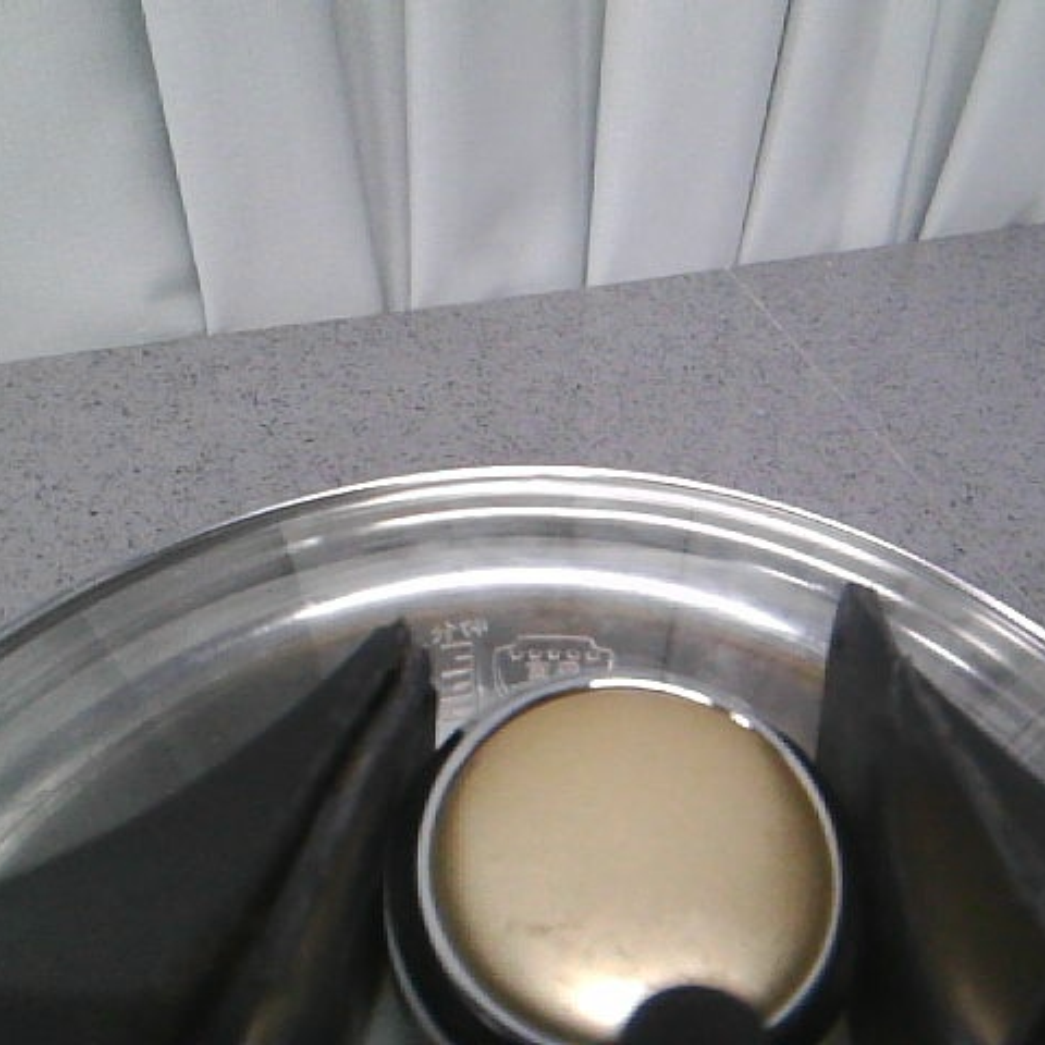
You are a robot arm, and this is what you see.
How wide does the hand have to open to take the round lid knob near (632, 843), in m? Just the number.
0.038

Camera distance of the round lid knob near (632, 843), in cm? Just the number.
9.6

